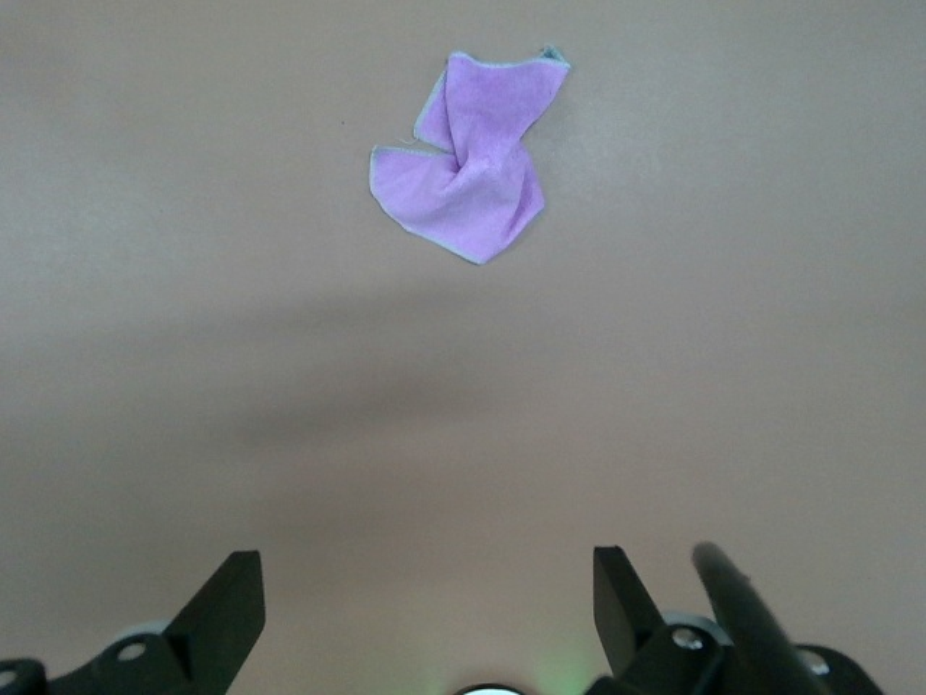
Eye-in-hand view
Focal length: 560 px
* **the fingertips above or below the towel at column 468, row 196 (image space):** below
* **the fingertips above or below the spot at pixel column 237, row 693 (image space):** above
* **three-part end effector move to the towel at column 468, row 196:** 0.6 in right, 6.5 in up and 16.1 in forward
